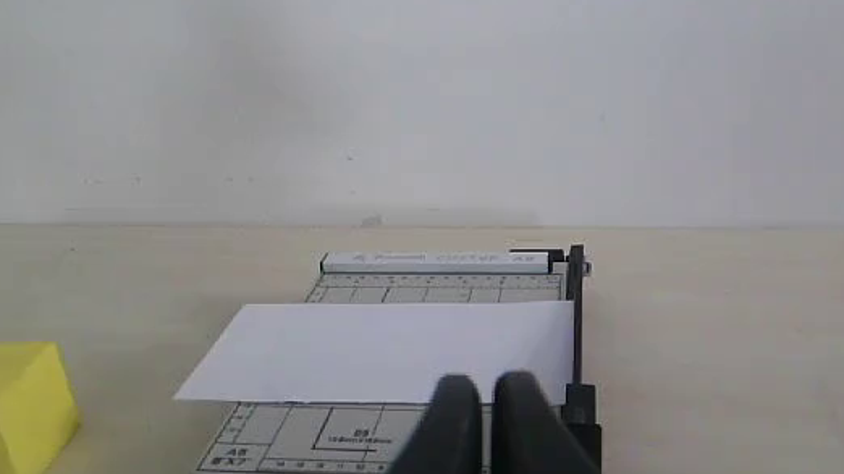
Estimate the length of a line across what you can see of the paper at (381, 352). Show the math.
Actual span: about 21.8 cm
Edges: (209, 352), (571, 352)
Span in the image = 571 - 209 = 362 px
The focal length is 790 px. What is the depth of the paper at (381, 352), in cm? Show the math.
Depth = focal length * actual span / span in the image = 790 * 21.8 / 362 = 47.6 cm
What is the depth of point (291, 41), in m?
0.66
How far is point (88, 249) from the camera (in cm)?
71.7
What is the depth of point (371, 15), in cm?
64.1
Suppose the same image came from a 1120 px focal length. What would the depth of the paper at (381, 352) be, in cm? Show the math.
Depth = focal length * actual span / span in the image = 1120 * 21.8 / 362 = 67.4 cm
